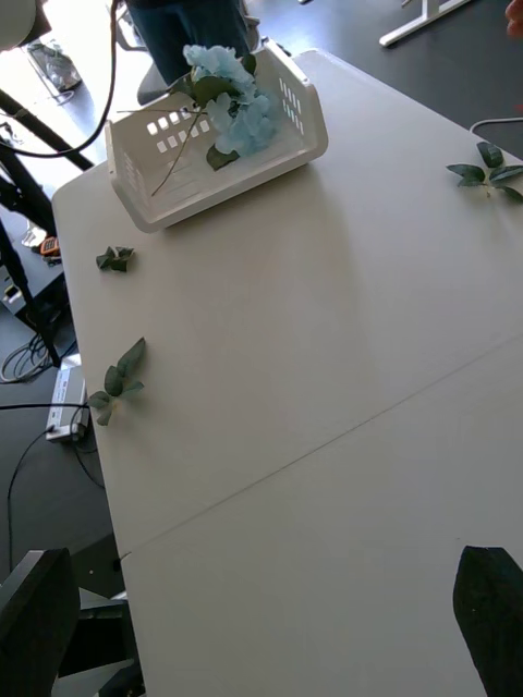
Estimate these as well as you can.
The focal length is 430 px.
Question: Is the surface at (245, 86) nearer the camera than the surface at (107, 361), or is it the reverse?
Answer: surface at (107, 361)

Question: Is the surface at (288, 135) nearer the camera than the surface at (476, 368), or is it the reverse?
Answer: surface at (476, 368)

Question: Is the surface at (332, 214) nearer the camera than the surface at (471, 65), or is it the reverse?
Answer: surface at (332, 214)

